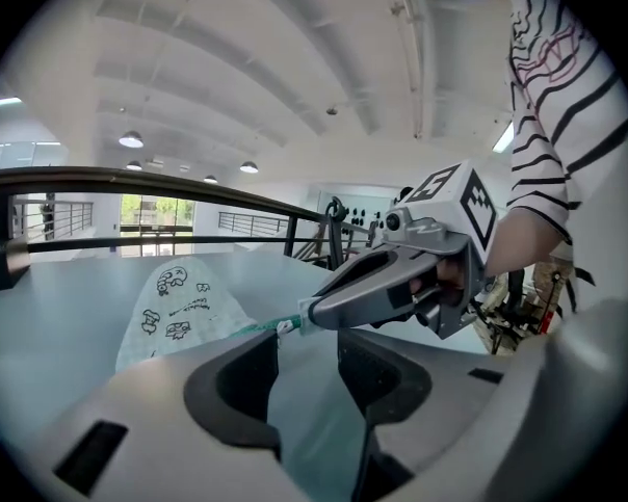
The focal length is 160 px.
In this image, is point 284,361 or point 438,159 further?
point 438,159

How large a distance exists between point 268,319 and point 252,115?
5.581 m

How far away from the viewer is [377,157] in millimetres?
3968

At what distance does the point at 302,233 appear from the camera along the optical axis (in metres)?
4.324

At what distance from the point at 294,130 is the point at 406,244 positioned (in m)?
5.881

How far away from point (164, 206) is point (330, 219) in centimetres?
676.9

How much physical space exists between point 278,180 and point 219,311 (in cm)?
611.5

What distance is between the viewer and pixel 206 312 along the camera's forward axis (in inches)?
5.93

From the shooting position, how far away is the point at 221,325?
150 millimetres

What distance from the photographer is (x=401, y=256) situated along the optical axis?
0.128 meters

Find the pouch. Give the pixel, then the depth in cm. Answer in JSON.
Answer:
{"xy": [179, 305], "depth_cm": 13.5}

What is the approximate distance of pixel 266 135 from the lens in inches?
178.02

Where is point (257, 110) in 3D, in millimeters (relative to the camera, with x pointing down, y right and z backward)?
(-4008, -1568, -3437)

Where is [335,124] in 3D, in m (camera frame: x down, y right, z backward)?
(-3.782, 0.660, -3.942)

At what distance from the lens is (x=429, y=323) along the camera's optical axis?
124 mm

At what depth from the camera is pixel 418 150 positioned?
3412mm

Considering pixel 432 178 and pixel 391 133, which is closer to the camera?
pixel 432 178

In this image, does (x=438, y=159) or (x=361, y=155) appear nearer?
(x=438, y=159)
